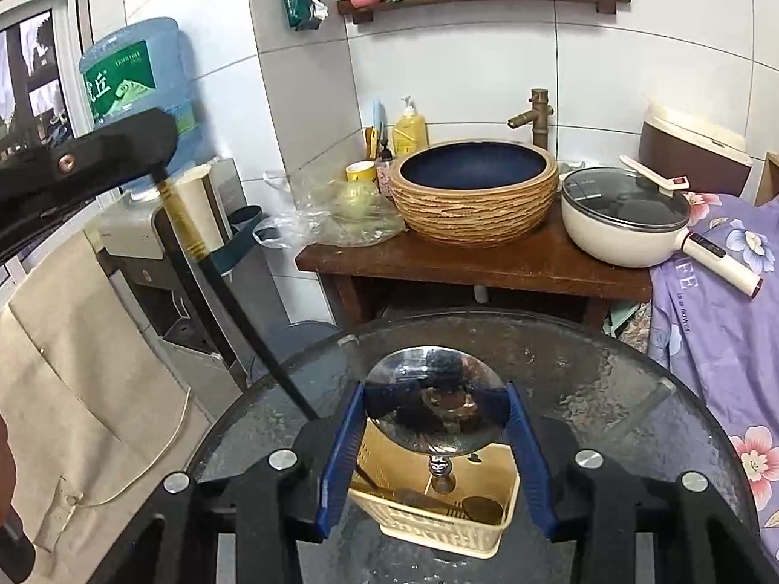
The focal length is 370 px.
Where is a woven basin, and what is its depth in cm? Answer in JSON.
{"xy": [456, 191], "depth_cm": 69.6}
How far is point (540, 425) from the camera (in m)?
0.093
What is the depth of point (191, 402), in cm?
106.9
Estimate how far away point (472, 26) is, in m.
0.817
